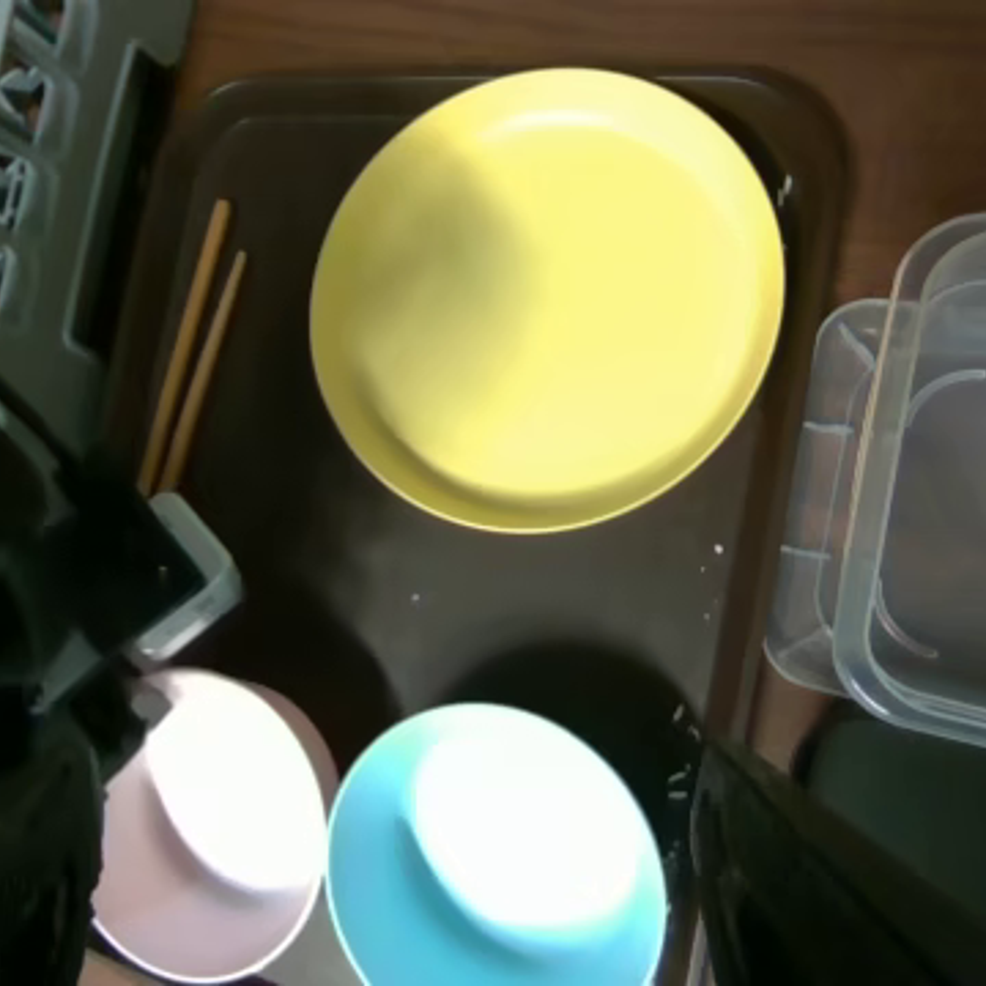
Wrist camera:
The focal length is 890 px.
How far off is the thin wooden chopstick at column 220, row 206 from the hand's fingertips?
37.6 cm
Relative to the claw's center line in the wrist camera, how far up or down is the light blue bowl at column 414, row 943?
Down: 22.3 cm
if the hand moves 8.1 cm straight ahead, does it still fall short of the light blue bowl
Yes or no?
Yes
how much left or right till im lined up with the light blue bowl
Right: 1.0 cm
